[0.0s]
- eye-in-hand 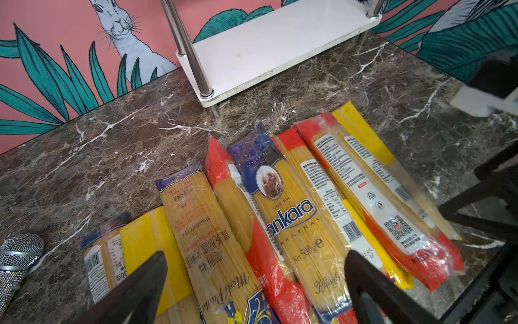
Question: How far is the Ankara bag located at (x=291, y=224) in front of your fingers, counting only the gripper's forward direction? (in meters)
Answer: 0.122m forward.

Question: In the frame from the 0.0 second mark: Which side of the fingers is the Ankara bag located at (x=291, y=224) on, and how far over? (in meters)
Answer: Roughly 0.054m right for the Ankara bag located at (x=291, y=224).

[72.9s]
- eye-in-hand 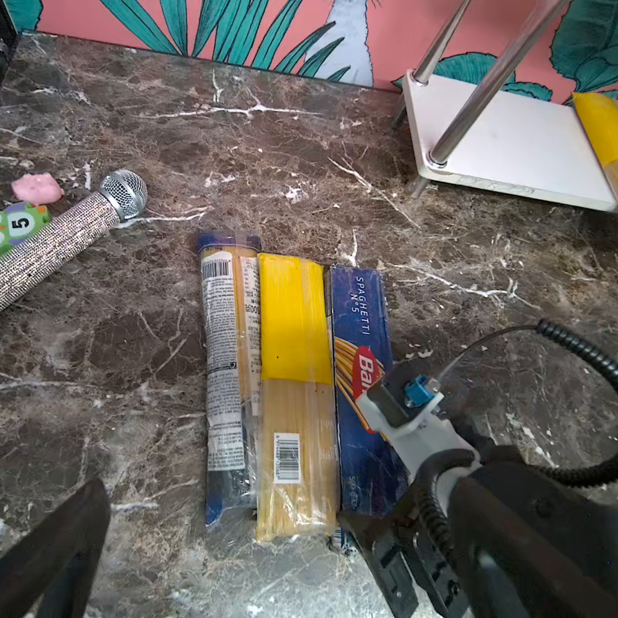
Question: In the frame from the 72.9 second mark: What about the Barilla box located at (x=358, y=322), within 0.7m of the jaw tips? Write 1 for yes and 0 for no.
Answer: 1

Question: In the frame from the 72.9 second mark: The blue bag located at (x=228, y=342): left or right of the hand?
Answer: Going by the photo, left.

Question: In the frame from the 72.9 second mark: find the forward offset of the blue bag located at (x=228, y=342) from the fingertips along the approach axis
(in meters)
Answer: 0.232m in the pointing direction.

